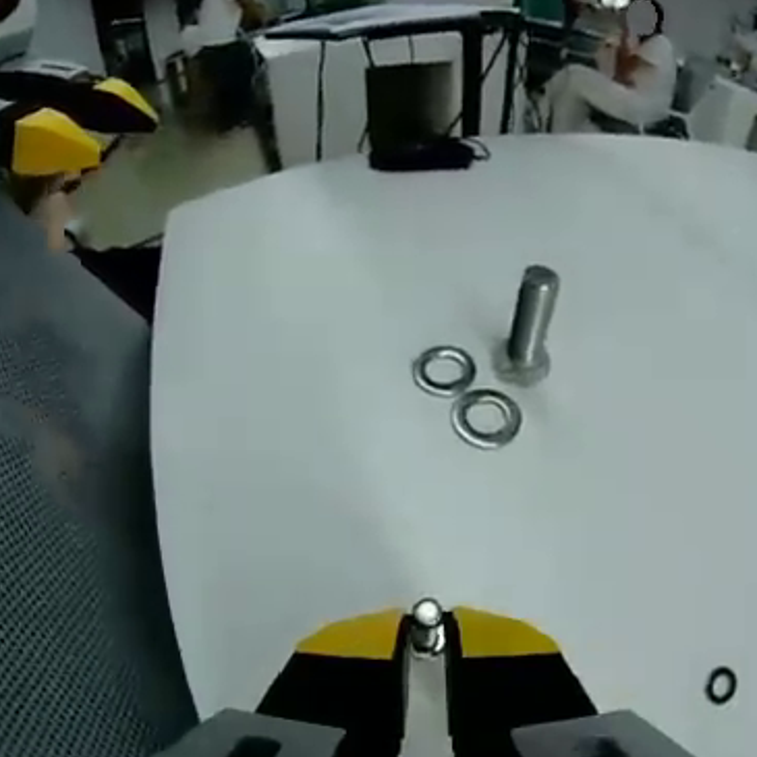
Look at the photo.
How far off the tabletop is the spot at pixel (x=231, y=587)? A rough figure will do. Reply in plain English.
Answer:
The spot at pixel (x=231, y=587) is 0 millimetres above the tabletop.
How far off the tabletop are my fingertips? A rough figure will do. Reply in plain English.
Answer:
To bring its tips level with the tabletop, the hand must descend 56 millimetres.
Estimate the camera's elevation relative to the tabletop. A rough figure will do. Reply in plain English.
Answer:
The lens's height over the tabletop is 193 millimetres.
